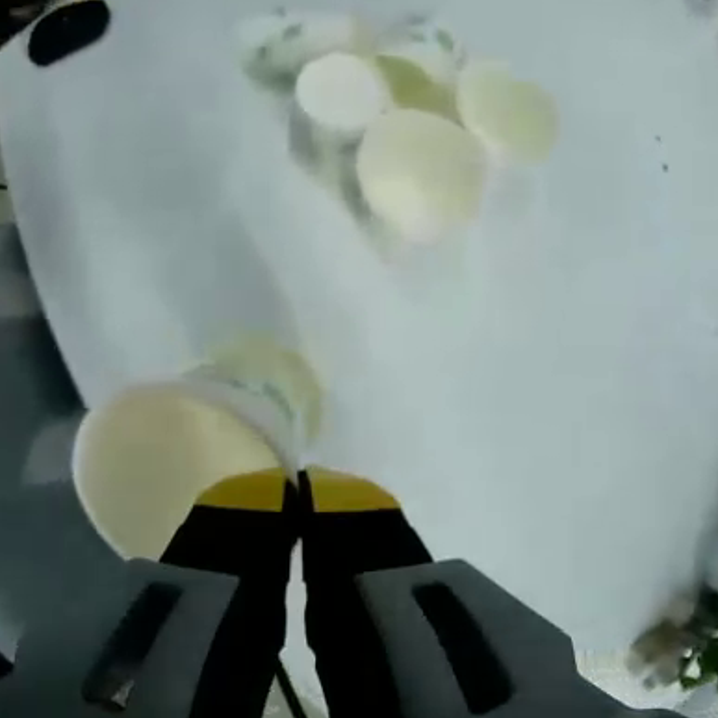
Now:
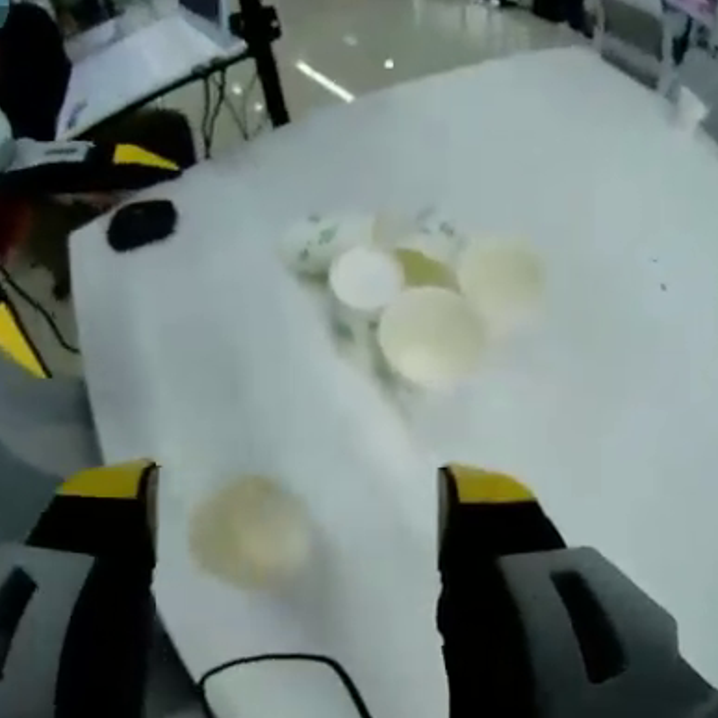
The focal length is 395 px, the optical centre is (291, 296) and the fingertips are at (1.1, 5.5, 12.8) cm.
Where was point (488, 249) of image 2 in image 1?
[495, 75]
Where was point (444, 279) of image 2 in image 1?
[439, 102]
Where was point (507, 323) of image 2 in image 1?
[512, 171]
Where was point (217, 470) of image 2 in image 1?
[160, 312]
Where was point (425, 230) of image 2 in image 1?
[418, 37]
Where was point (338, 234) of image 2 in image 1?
[307, 32]
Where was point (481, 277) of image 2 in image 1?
[484, 107]
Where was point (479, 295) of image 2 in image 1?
[480, 128]
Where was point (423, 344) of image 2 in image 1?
[409, 177]
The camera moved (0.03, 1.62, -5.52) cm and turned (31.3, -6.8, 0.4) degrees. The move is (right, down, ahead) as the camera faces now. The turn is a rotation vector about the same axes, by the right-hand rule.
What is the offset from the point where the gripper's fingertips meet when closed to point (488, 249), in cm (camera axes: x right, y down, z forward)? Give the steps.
Same point in image 1: (495, 75)
Lens distortion: too large to triangulate
Estimated depth ≈ 28.3 cm
Right of the camera ≈ 15.5 cm
Down from the camera ≈ -3.7 cm
From the fingertips = (right, down, depth) - fingertips = (15.5, -3.7, 28.3) - (1.1, 5.5, 12.8) = (14.4, -9.2, 15.5) cm
Would closing now pinch that exact spot? no
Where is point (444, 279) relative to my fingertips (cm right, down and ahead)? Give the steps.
Same point in image 1: (439, 102)
Lens distortion: too large to triangulate
Estimated depth ≈ 28.6 cm
Right of the camera ≈ 11.6 cm
Down from the camera ≈ -1.3 cm
From the fingertips = (right, down, depth) - fingertips = (11.6, -1.3, 28.6) - (1.1, 5.5, 12.8) = (10.5, -6.8, 15.8) cm
Would closing now pinch that exact spot? no
